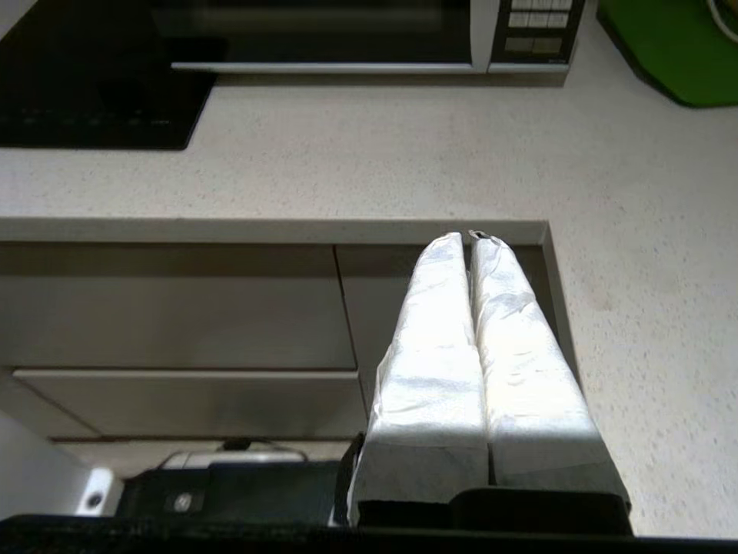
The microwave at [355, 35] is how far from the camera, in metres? roughly 0.562 metres
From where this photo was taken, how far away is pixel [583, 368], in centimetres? roughly 39.0 centimetres
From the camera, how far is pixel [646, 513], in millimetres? roughly 321 millimetres
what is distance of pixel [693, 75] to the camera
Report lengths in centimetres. roughly 59.6 centimetres
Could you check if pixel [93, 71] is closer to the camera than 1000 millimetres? yep
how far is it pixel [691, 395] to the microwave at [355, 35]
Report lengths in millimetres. roughly 499 millimetres
